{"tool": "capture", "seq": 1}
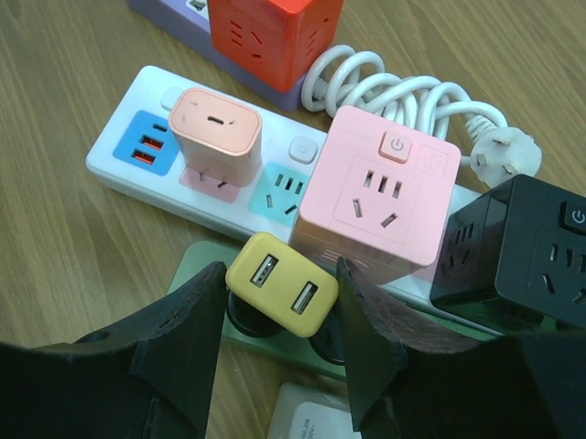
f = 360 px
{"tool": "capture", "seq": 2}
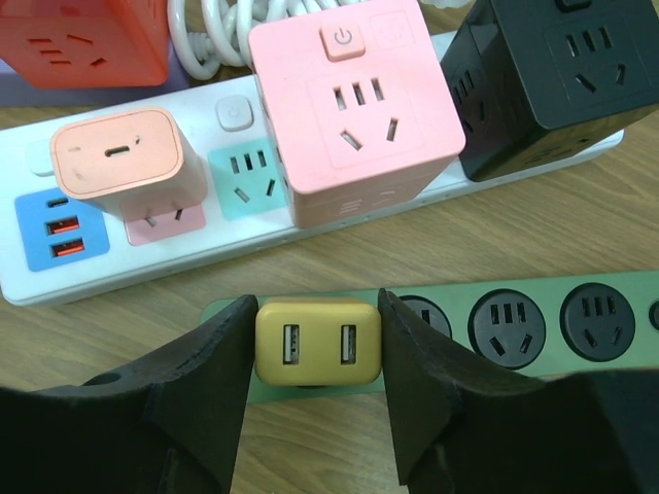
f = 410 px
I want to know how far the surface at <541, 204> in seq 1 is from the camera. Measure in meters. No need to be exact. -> 0.16m.
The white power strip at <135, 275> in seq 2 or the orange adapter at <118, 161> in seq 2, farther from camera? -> The more distant is the white power strip.
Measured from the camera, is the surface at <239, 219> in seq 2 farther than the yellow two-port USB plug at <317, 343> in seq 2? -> Yes.
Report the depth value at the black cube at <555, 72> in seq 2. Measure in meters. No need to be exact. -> 0.14m or so.
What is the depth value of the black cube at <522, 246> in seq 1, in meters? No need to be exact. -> Its depth is about 0.15m.
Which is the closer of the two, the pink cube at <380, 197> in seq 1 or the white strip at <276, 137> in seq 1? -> It's the pink cube.
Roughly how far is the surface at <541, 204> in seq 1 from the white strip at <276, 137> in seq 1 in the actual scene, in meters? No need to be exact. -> Approximately 0.14m.
